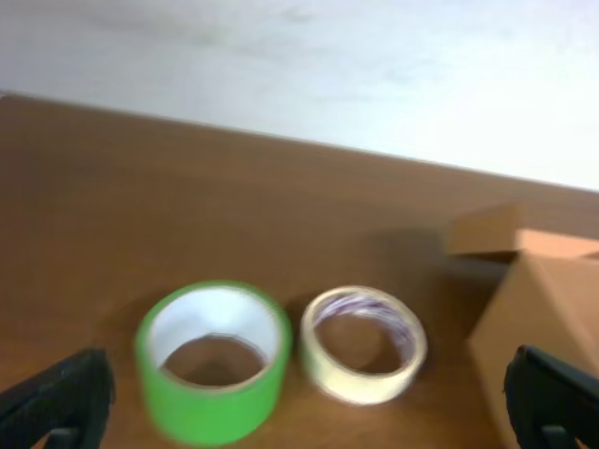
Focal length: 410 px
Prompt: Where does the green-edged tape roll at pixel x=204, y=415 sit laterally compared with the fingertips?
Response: Approximately 6 centimeters to the left.

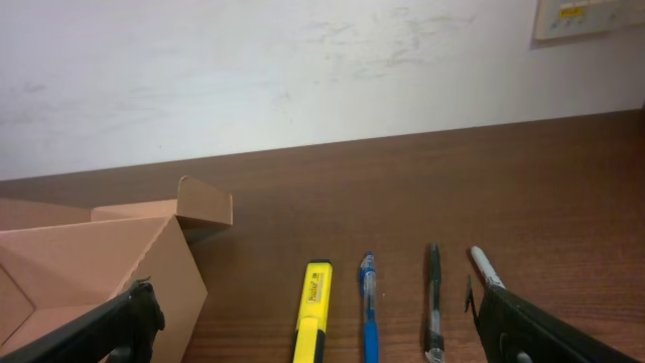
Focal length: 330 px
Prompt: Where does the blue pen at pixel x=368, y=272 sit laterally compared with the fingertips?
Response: Approximately 5 centimeters to the right.

